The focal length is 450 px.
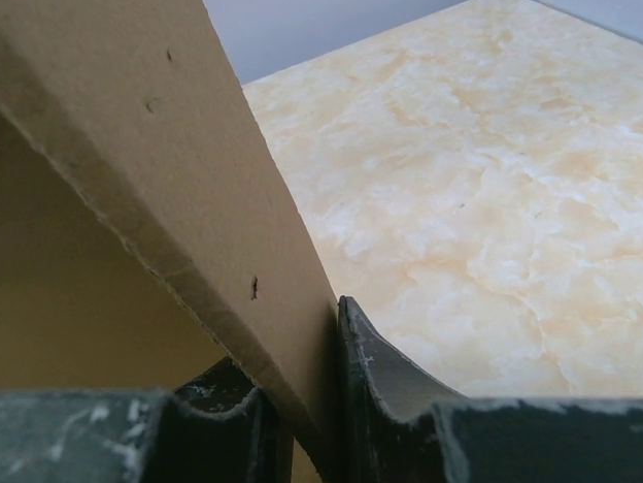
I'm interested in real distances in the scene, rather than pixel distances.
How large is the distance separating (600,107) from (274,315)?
30.0cm

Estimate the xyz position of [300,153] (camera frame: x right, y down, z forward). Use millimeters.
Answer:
(-17, -72, 365)

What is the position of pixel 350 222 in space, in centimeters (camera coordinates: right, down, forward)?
(1.9, -1.2, 28.3)

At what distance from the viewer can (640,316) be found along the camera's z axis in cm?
18.0

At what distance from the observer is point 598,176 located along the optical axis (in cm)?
24.5

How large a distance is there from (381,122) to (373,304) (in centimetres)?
18.6

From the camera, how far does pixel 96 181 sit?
0.046 metres

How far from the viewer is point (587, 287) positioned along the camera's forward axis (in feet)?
0.649

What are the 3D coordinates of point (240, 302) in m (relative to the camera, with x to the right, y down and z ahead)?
(-0.012, 0.009, 0.068)

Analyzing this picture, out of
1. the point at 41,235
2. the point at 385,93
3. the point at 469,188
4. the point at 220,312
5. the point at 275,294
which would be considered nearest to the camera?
the point at 220,312

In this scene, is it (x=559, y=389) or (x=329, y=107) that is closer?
(x=559, y=389)

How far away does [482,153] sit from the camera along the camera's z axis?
292 millimetres

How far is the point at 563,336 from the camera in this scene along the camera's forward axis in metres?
0.185

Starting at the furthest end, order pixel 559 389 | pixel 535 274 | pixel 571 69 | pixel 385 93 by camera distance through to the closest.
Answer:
pixel 385 93
pixel 571 69
pixel 535 274
pixel 559 389

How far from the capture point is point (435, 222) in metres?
0.259

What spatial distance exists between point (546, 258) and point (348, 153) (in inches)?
6.78

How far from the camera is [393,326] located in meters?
0.216

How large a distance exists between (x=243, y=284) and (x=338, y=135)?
310mm

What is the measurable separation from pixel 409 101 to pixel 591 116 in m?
0.139

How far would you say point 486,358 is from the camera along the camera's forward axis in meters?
0.188

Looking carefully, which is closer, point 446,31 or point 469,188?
point 469,188

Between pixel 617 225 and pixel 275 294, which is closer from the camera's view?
pixel 275 294

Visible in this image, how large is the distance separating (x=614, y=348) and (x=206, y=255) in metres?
0.180
